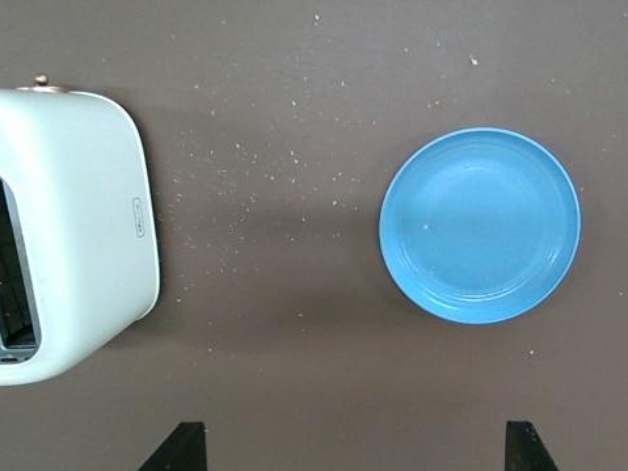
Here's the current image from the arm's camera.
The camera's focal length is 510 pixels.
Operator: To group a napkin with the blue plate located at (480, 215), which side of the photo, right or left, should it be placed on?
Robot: Right
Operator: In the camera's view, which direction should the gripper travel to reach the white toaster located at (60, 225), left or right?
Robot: Left
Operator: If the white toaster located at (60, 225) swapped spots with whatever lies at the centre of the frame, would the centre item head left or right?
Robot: Left
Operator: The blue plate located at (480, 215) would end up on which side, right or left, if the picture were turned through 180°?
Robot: Left
